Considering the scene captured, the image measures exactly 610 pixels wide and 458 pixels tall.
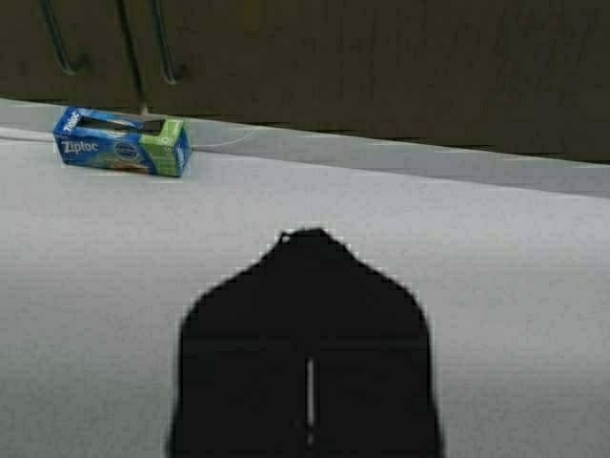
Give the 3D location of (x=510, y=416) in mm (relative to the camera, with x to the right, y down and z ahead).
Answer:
(182, 210, 620)

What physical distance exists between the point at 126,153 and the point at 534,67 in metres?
0.613

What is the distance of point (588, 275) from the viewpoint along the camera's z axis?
0.754 metres

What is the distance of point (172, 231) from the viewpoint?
0.793 meters

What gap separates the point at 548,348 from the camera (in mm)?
679

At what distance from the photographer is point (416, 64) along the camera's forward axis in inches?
17.17

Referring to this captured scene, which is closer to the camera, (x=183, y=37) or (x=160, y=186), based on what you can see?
(x=183, y=37)

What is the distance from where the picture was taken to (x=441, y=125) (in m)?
0.463

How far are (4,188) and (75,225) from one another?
0.140 meters

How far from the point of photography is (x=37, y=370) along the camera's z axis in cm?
64.6

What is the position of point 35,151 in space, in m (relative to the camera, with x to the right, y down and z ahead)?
(-0.441, -0.089, 0.905)

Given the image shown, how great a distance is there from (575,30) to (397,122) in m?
0.138

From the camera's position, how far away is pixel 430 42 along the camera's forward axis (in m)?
0.424

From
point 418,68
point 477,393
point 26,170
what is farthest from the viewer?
point 26,170

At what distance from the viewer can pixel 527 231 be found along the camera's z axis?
801 mm

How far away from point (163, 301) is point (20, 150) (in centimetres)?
38.4

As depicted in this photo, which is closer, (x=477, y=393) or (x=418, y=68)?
(x=418, y=68)

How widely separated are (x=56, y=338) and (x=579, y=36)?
600 mm

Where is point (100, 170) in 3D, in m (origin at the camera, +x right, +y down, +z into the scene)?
(-0.334, -0.059, 0.879)

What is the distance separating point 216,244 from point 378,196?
0.749 feet

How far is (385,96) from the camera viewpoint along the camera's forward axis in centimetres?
45.6

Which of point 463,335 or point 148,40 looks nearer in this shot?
point 148,40

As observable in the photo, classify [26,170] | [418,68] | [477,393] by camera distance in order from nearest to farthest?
[418,68] → [477,393] → [26,170]
